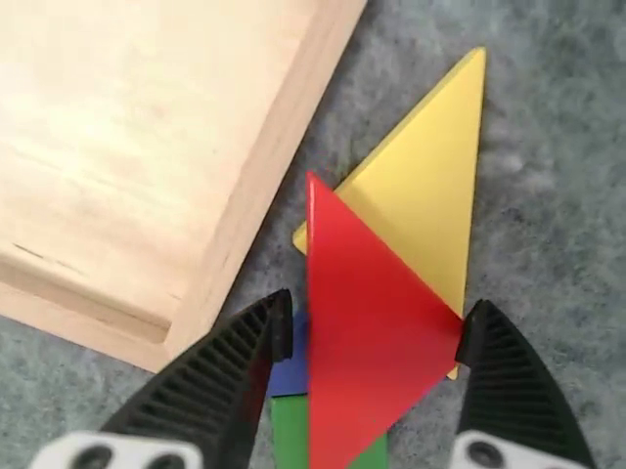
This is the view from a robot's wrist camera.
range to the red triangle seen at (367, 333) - 4.8 in
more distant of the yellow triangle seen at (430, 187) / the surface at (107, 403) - the surface at (107, 403)
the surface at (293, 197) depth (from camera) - 5.1 in
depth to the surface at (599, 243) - 5.4 in
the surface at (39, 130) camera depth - 4.7 in
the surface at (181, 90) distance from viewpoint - 4.6 in
